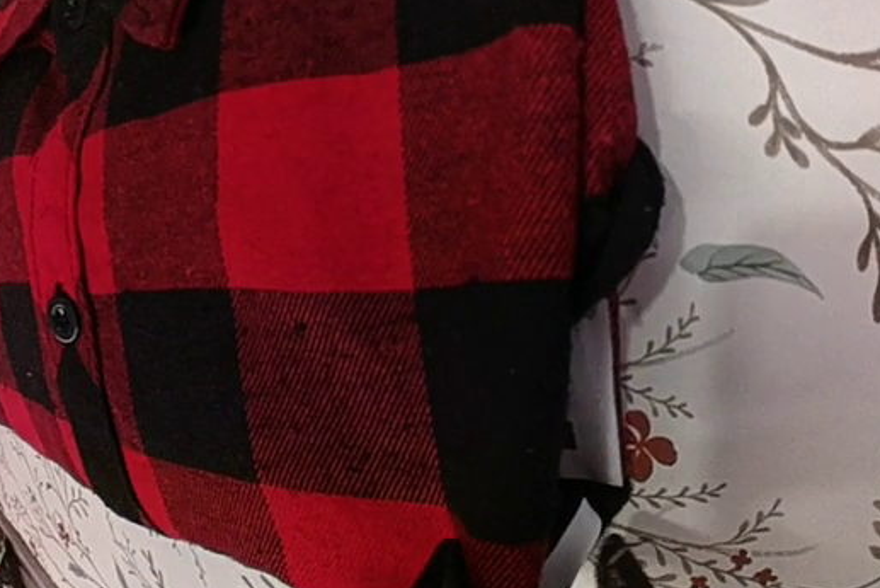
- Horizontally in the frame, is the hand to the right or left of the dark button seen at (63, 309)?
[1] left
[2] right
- [2]
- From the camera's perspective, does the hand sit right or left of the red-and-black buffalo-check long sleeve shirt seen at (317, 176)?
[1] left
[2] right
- [2]
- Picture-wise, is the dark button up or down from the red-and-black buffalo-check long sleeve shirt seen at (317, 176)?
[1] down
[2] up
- [1]
